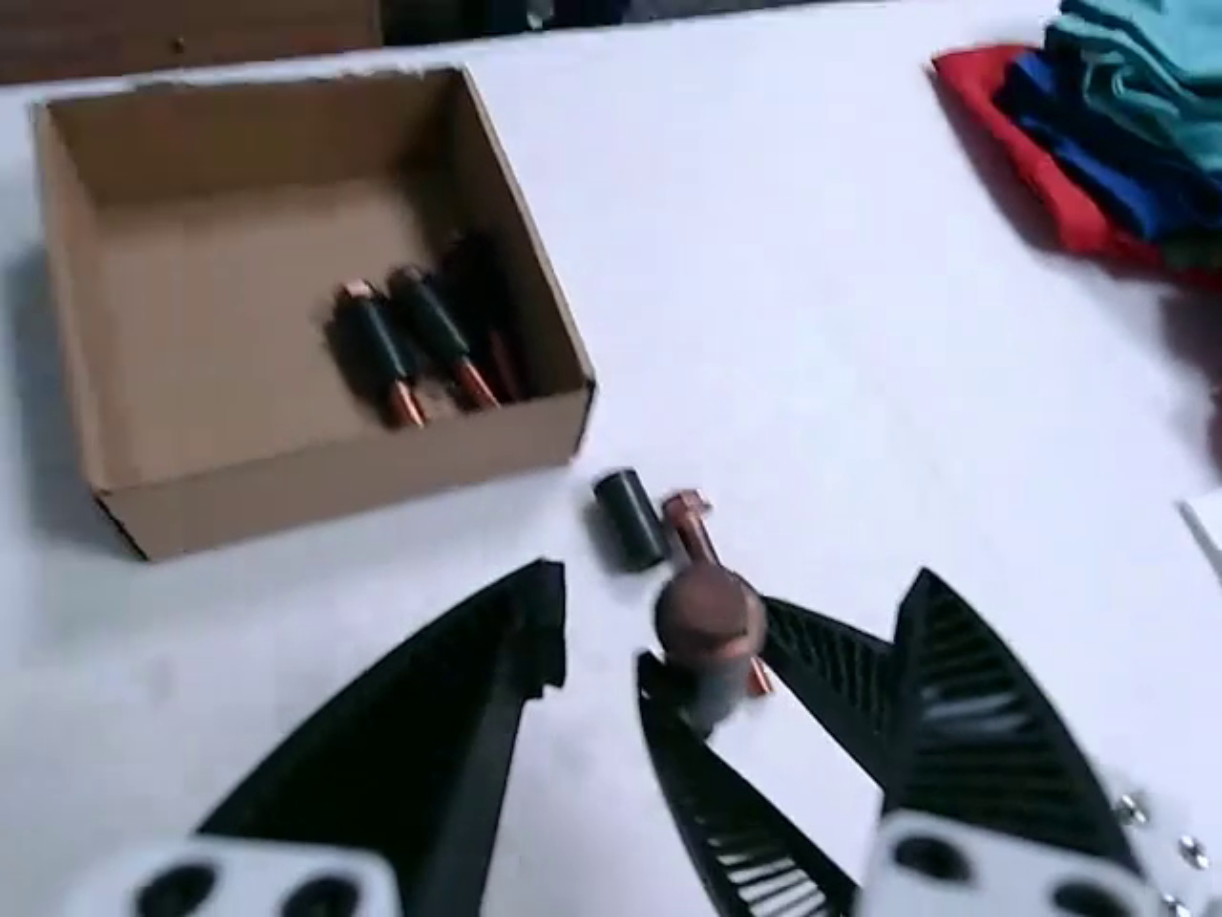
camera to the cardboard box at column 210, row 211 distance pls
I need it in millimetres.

Roughly 343 mm from the viewpoint.

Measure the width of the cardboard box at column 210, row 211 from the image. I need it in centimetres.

I'd put it at 14.9 cm.

